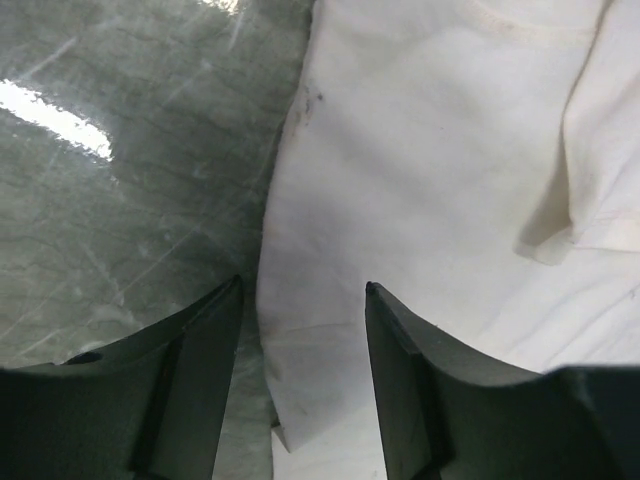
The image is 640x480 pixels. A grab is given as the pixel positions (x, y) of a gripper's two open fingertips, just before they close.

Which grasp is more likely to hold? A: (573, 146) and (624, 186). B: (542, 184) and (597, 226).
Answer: B

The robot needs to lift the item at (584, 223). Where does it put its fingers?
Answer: [[553, 194], [609, 206]]

